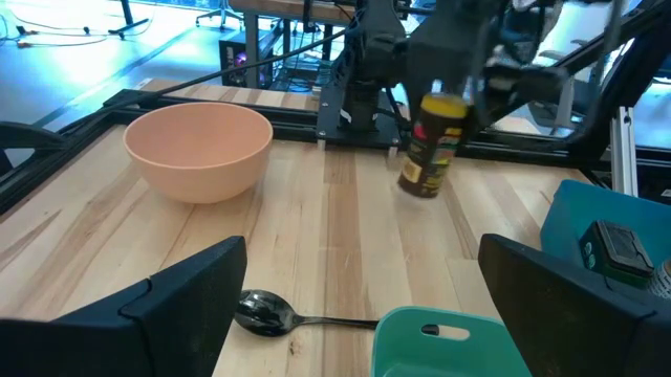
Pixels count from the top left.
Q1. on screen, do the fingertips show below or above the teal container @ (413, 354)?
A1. In the photo, the fingertips are above the teal container @ (413, 354).

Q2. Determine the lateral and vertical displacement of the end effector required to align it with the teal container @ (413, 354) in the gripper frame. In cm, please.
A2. The offset is 4.4 centimeters to the right and 13.7 centimeters down.

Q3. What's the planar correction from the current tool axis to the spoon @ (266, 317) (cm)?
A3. Shift 6.5 centimeters to the left and 12.3 centimeters down.

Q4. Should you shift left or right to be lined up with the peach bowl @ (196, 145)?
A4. The answer is left.

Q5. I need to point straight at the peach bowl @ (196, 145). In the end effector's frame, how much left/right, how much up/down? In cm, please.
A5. The in-plane displacement from the gripper axis to the peach bowl @ (196, 145) amounts to 18.5 centimeters to the left and 3.3 centimeters down.

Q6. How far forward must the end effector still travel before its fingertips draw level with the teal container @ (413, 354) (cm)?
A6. 9.2 centimeters from the fingertips.

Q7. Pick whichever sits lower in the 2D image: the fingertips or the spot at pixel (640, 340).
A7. The spot at pixel (640, 340) is lower in the 2D image.

